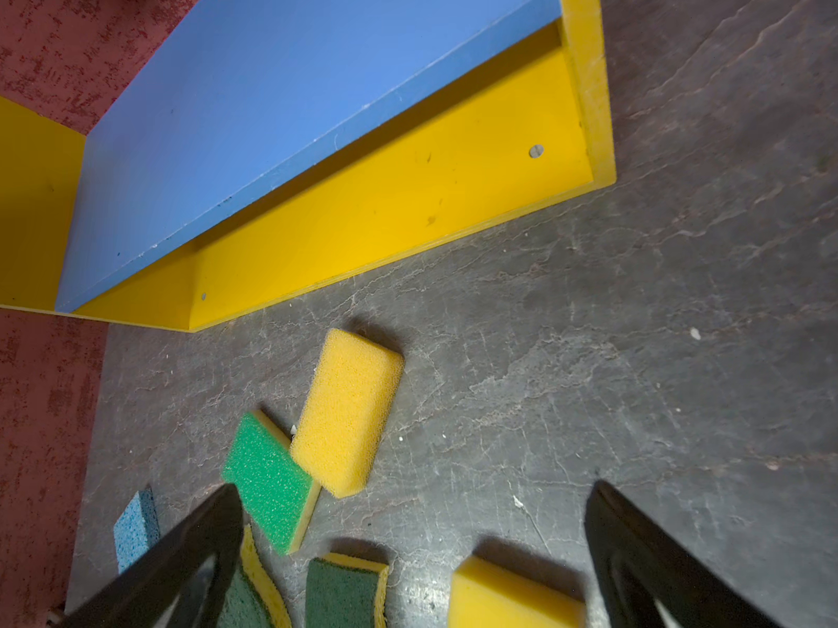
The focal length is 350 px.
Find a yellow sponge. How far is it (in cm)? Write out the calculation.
Pixel: (357, 376)
Edges: (321, 484), (368, 341)
Apparent size = √((368 - 321)² + (484 - 341)²) = 151 px
Actual size ≈ 11.4 cm
Distance from the camera = focal length · actual size / apparent size = 350 · 11.4 / 151 = 26.4 cm
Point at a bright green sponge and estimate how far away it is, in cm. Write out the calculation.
Pixel: (276, 487)
Edges: (236, 432), (305, 527)
Apparent size = √((305 - 236)² + (527 - 432)²) = 117 px
Actual size ≈ 11.6 cm
Distance from the camera = focal length · actual size / apparent size = 350 · 11.6 / 117 = 34.7 cm
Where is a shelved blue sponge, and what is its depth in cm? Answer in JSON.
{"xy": [137, 528], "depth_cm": 44.0}
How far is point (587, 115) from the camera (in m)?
0.171
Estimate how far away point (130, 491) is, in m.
0.496
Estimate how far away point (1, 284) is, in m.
0.332
